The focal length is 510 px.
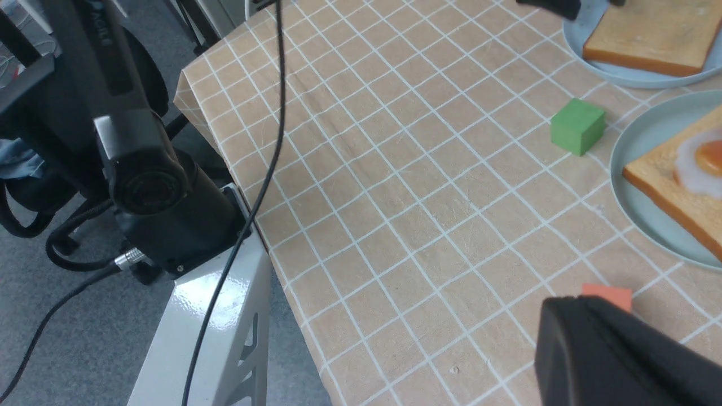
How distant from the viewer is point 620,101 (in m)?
0.53

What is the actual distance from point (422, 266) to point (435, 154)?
138 mm

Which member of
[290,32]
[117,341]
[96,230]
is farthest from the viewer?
[96,230]

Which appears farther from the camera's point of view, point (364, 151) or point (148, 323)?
point (148, 323)

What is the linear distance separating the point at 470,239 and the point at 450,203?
1.90 inches

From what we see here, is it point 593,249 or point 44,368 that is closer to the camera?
point 593,249

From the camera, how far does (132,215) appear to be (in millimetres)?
443

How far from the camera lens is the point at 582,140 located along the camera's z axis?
1.614ft

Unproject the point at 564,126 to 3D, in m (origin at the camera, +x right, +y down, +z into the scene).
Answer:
(0.185, -0.082, 0.494)

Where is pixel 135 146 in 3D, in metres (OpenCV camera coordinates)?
(-0.188, -0.052, 0.409)

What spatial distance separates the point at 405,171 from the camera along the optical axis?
0.56 meters

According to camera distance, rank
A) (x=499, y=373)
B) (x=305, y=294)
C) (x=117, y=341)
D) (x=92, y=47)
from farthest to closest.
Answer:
(x=117, y=341), (x=305, y=294), (x=499, y=373), (x=92, y=47)

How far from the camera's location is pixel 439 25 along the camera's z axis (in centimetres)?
68.5

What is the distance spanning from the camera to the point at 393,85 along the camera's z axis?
64.5 centimetres

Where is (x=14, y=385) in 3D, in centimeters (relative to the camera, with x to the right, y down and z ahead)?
(-104.9, 51.0, 149.8)

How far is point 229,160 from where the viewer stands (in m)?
0.66

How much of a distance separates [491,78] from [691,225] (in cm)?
27.5

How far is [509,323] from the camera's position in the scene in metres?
0.44

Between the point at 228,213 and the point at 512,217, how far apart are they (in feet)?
0.94

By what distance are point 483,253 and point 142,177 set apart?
30.6 centimetres

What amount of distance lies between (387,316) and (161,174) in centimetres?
23.3

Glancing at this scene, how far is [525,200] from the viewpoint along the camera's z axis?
49.8cm

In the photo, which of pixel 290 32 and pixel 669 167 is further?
pixel 290 32
